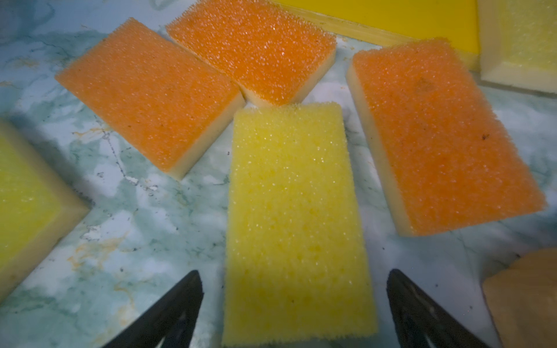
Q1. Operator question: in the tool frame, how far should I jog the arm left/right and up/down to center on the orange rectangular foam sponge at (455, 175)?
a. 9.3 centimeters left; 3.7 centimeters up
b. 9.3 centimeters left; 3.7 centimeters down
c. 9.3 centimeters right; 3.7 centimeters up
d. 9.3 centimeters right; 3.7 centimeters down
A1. c.

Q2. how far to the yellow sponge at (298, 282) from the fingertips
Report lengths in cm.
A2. 0.5 centimeters

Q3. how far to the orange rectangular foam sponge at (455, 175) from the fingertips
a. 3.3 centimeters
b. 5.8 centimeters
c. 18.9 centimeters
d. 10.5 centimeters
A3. d.

